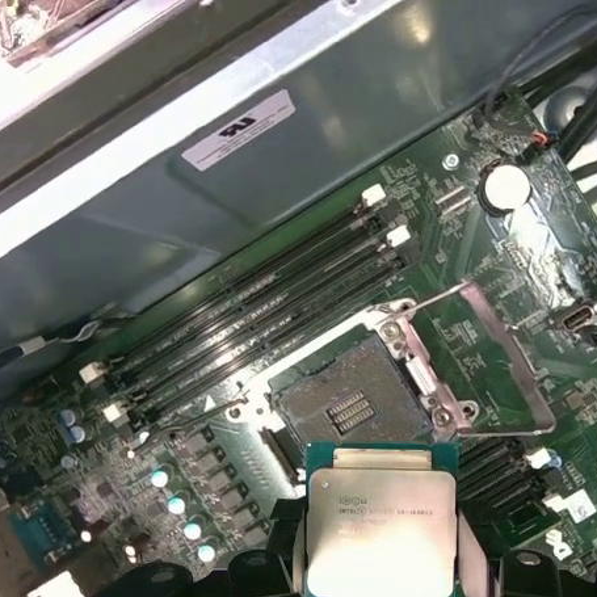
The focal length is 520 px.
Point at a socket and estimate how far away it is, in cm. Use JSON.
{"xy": [349, 402], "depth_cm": 24.4}
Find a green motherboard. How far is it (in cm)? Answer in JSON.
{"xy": [563, 433], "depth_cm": 24.7}
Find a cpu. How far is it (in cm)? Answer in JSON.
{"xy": [379, 543], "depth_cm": 14.5}
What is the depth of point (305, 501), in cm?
14.8
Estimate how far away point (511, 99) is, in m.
0.240
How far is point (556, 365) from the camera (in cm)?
24.5
